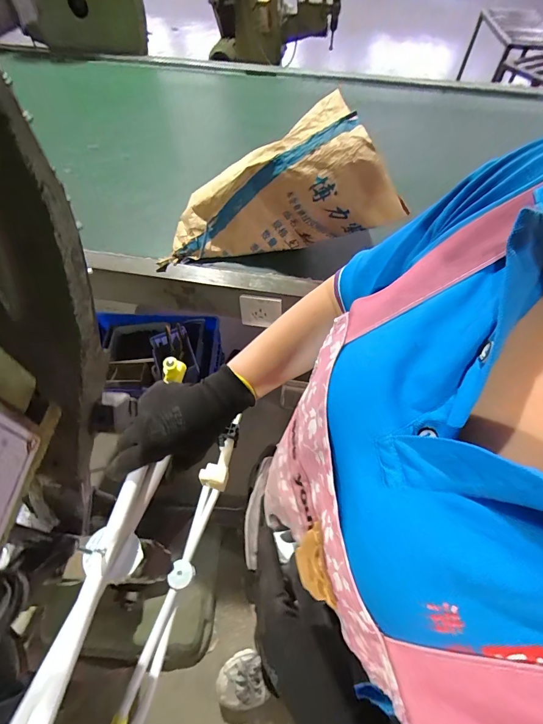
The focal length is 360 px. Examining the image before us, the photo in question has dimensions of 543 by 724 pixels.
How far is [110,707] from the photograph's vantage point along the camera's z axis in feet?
3.198

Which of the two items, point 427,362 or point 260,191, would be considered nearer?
point 427,362

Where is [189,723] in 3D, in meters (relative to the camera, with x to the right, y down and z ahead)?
(-0.235, 1.035, 1.026)

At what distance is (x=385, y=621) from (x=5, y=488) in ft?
0.596

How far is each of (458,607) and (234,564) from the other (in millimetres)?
1241

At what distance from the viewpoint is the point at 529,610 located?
13.9cm

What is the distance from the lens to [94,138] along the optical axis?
1.129m

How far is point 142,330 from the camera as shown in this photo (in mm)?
1597

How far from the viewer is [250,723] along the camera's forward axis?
1030 millimetres

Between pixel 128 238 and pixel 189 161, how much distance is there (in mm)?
561

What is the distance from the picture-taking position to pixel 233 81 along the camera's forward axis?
139.3cm

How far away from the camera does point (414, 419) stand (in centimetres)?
20.0

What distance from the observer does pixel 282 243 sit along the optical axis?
802mm

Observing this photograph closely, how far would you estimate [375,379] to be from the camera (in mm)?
221

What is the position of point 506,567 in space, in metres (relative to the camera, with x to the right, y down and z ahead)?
(0.094, 0.082, 0.143)

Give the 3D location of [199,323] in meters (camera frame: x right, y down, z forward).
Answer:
(-0.308, -0.165, 1.526)

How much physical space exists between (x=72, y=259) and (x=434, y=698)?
0.841ft

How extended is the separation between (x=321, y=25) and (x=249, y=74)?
0.952 metres

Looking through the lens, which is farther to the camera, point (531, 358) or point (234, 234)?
point (234, 234)

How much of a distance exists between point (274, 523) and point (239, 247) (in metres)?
0.602

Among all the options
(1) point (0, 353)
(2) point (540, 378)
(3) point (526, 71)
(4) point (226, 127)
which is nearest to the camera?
(1) point (0, 353)

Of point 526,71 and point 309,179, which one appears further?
point 526,71

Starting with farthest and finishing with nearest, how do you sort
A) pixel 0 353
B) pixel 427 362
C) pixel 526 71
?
pixel 526 71 > pixel 427 362 > pixel 0 353
